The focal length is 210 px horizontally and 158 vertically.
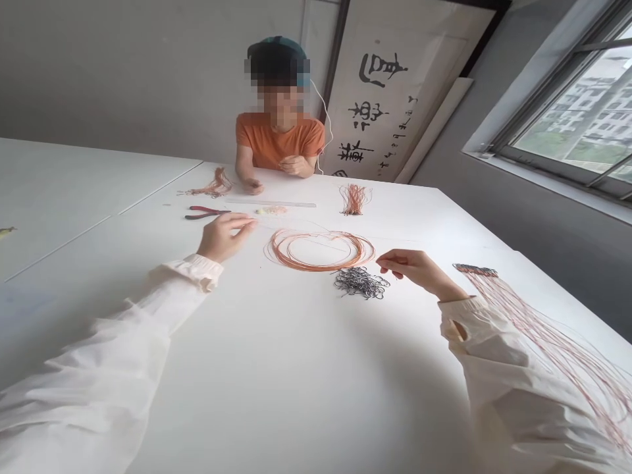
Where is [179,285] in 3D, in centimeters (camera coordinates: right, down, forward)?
(-19.5, 9.1, 29.3)

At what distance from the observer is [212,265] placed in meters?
0.323

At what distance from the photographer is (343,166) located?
1848 mm

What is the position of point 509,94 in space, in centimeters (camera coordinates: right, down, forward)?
(92.7, -90.6, 100.8)

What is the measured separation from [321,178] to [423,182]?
113.4 centimetres

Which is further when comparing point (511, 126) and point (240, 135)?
point (511, 126)

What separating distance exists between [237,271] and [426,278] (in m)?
0.382

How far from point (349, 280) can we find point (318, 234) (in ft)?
0.666

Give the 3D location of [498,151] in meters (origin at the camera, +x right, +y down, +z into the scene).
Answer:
(1.088, -0.673, 1.258)

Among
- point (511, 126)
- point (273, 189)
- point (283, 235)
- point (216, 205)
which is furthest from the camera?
point (511, 126)

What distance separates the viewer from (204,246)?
1.107 ft

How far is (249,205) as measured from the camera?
70.0 cm

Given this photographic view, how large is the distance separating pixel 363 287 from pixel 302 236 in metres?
0.237

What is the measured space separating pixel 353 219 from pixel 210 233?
0.484 m

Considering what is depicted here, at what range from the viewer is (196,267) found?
309 mm

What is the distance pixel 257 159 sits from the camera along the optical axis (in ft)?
3.118

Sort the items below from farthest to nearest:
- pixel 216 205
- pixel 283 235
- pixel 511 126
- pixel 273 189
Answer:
1. pixel 511 126
2. pixel 273 189
3. pixel 216 205
4. pixel 283 235

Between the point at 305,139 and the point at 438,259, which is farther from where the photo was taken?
the point at 305,139

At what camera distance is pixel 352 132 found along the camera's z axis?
1576 mm

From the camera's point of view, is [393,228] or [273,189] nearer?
[393,228]

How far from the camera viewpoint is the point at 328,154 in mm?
1729

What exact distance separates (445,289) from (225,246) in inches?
14.29

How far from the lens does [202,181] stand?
797 millimetres
